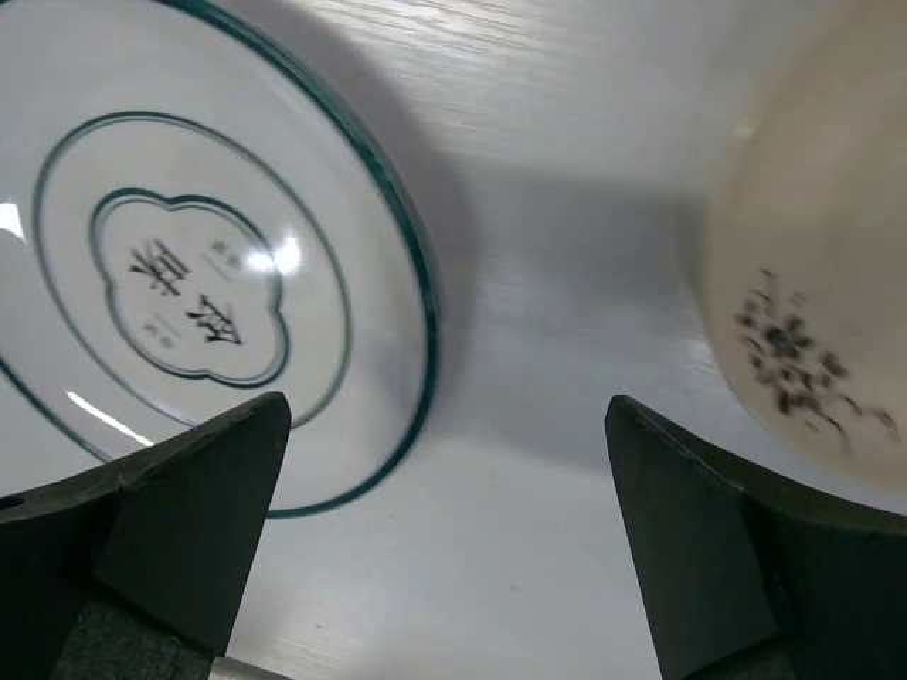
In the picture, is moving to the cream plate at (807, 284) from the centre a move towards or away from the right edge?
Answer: Towards.
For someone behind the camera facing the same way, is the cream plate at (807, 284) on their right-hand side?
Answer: Yes.
